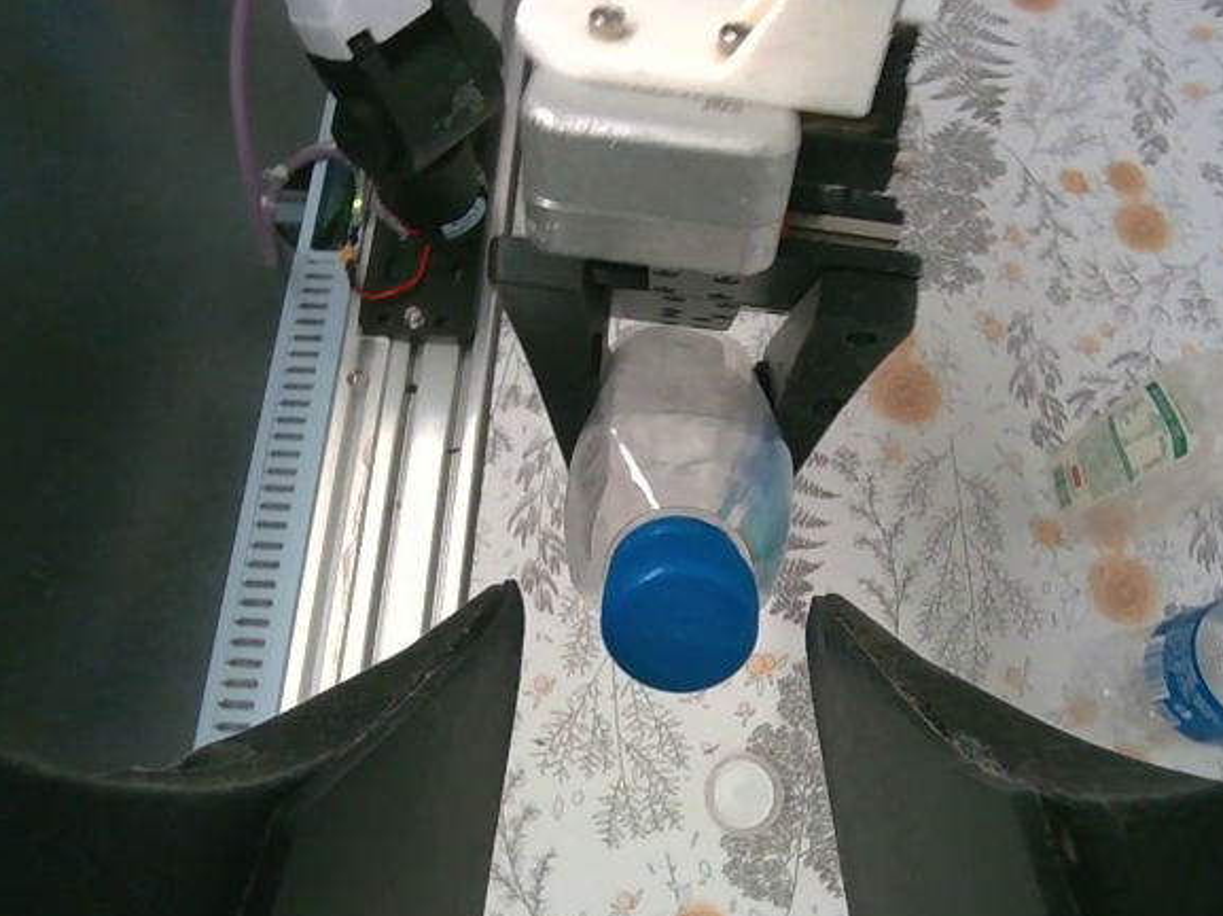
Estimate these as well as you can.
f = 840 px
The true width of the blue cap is 29 mm.
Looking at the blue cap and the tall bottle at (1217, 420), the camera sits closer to the blue cap.
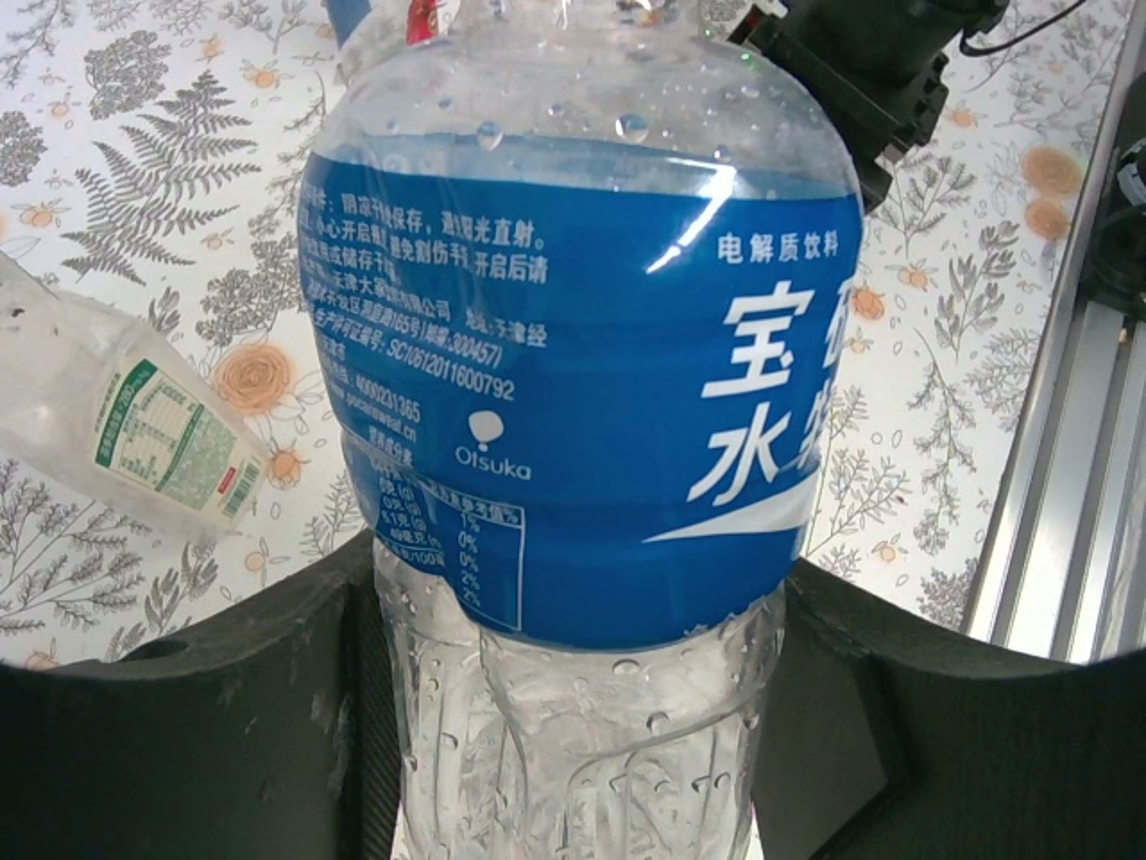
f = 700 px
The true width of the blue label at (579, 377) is 52 mm.
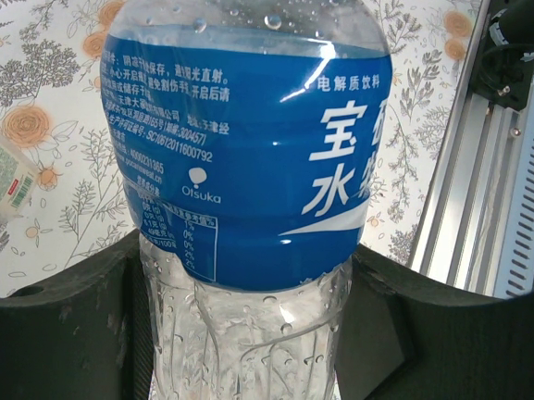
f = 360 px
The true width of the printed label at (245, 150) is 53 mm.
